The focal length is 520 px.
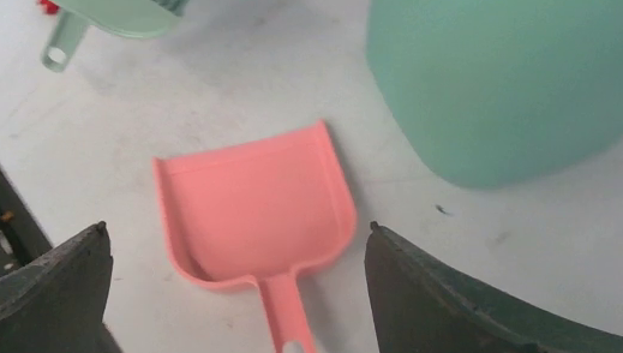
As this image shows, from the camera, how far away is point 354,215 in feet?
1.244

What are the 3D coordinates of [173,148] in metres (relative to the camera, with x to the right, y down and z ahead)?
(-0.117, -0.024, 0.427)

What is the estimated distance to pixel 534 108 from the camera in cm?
30.1

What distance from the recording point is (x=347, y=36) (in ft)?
1.585

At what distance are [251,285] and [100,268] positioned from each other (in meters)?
0.232

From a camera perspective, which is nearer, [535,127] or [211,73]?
[535,127]

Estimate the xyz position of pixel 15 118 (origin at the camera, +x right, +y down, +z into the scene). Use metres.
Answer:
(-0.266, -0.052, 0.434)

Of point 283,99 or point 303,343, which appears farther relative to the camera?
point 283,99

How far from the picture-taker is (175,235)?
38.2cm

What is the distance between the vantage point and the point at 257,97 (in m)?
0.451

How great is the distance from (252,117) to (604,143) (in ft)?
0.874

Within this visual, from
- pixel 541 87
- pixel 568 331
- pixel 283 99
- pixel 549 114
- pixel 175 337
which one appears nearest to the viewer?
pixel 568 331

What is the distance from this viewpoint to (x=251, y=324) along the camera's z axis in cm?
36.9

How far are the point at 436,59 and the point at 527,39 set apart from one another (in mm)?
79

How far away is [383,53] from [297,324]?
0.714ft

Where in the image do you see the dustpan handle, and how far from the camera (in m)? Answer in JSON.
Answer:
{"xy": [287, 341], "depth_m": 0.335}

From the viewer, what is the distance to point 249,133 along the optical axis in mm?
436

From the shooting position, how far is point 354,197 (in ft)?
1.362
